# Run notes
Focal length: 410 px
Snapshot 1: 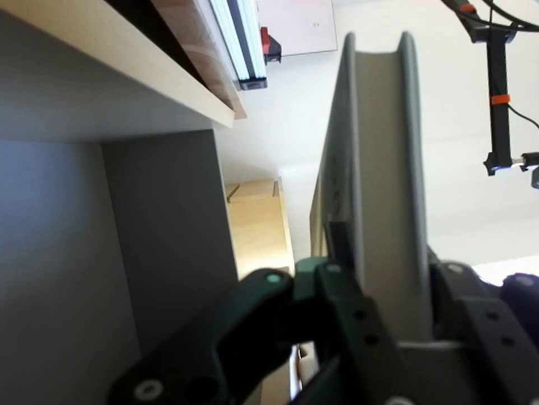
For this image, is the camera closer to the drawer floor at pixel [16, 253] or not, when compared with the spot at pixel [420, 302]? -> no
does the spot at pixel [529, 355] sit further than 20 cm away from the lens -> no
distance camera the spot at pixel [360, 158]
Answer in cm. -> around 13.9 cm
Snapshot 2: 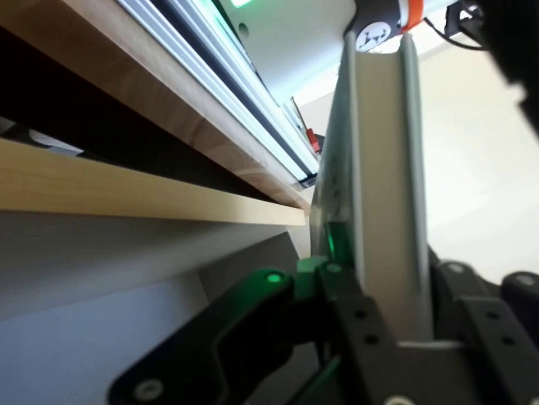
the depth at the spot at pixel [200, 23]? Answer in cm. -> around 28.6 cm
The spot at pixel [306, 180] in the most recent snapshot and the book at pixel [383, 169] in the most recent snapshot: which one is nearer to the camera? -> the book at pixel [383, 169] in the most recent snapshot
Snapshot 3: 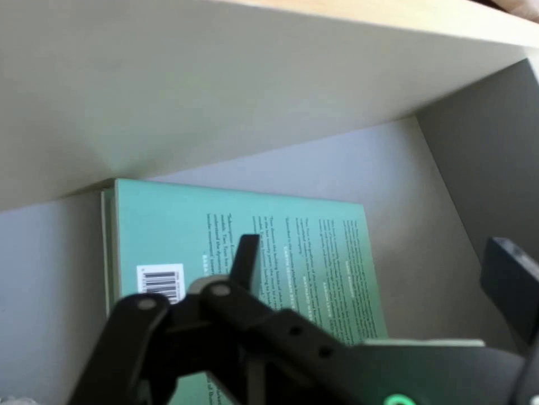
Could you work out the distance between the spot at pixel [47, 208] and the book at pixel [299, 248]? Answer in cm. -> around 17.5 cm
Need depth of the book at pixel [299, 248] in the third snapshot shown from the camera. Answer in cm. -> around 32.7 cm
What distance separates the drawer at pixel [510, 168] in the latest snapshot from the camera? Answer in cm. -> around 51.3 cm
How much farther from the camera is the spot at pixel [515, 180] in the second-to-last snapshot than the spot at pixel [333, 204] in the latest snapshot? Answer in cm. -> 175.9 cm
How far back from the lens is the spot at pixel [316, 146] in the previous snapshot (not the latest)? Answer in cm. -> around 64.9 cm
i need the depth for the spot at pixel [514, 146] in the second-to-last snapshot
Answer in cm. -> around 215.6 cm
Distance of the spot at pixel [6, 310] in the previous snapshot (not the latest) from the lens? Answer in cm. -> around 28.8 cm
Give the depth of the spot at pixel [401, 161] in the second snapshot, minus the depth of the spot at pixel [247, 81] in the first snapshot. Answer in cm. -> -43.8 cm
